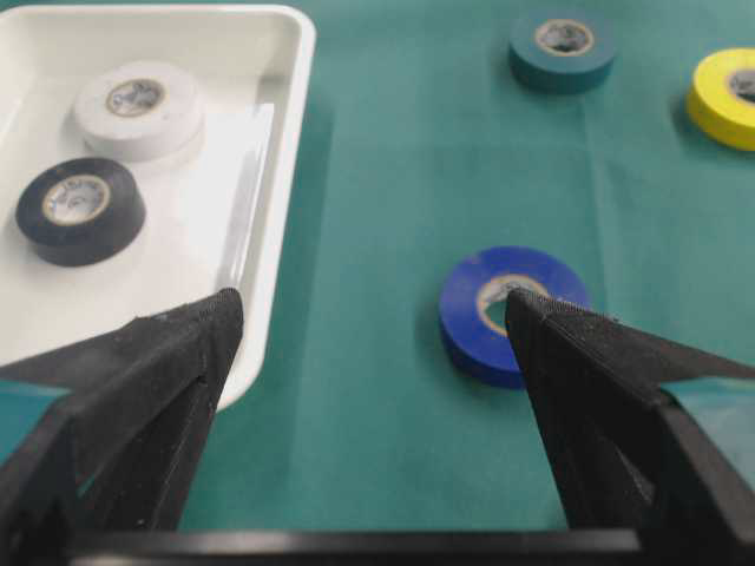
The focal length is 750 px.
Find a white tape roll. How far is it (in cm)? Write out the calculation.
Location: (139, 111)
Edges: (85, 137), (198, 85)
Apparent span = √((198 - 85)² + (137 - 85)²) = 124 px
Real span ≈ 7.7 cm
Depth = focal length · real span / apparent span = 750 · 7.7 / 124 = 46.6 cm
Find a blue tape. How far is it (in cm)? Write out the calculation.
Location: (562, 73)
Edges: (510, 50), (615, 50)
Apparent span = 615 - 510 = 105 px
Real span ≈ 6.8 cm
Depth = focal length · real span / apparent span = 750 · 6.8 / 105 = 48.6 cm
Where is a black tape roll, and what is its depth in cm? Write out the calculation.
Location: (79, 212)
Edges: (29, 238), (134, 185)
Apparent span = √((134 - 29)² + (238 - 185)²) = 118 px
Real span ≈ 6.4 cm
Depth = focal length · real span / apparent span = 750 · 6.4 / 118 = 40.7 cm
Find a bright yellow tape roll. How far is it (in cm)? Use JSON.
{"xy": [722, 93], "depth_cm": 46.4}
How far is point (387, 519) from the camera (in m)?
0.338
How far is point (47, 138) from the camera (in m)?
0.487
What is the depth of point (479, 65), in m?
0.514
